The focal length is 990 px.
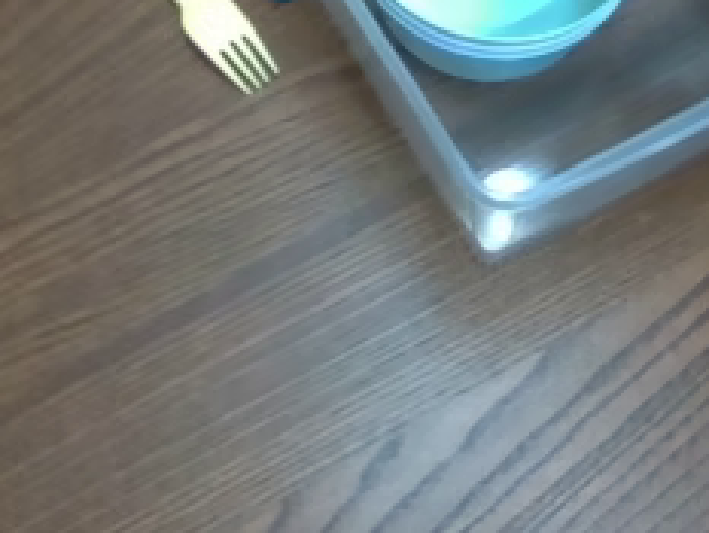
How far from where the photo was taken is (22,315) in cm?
42.5

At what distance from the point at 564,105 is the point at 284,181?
0.129 metres

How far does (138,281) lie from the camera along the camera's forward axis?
0.425 meters

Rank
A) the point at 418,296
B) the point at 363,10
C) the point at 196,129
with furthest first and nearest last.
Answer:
the point at 196,129 → the point at 418,296 → the point at 363,10

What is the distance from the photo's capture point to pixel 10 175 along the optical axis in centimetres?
44.4

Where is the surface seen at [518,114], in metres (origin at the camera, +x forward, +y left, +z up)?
(0.435, -0.074, 0.068)

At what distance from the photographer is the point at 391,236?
0.423 metres

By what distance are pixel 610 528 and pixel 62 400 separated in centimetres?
22.4

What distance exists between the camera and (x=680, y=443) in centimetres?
39.1

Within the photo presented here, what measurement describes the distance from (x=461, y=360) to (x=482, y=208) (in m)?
0.095

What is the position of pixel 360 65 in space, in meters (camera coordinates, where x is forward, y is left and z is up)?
(0.447, -0.003, 0.092)

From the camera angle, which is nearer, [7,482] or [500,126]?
[7,482]

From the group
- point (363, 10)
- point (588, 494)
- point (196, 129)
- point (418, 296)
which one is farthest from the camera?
point (196, 129)

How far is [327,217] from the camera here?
1.403 ft

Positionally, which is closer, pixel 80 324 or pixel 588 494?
pixel 588 494

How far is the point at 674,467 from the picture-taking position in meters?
0.389

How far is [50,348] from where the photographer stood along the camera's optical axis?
0.420 meters

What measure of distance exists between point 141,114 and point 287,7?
0.275 ft

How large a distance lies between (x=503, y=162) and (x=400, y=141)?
0.047 meters

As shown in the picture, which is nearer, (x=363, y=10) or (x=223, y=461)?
(x=363, y=10)

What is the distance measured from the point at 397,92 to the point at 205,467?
0.167m

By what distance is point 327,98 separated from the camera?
44.3 cm

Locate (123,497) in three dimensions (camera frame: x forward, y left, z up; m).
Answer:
(0.401, 0.090, -0.090)
